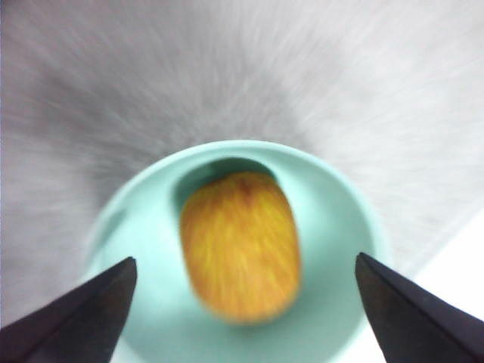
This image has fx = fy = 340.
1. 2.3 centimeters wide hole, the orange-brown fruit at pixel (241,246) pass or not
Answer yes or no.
No.
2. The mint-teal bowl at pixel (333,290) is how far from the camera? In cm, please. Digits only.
19.6
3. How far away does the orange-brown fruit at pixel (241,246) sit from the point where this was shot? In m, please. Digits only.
0.142
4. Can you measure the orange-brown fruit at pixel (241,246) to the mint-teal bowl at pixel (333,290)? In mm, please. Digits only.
82
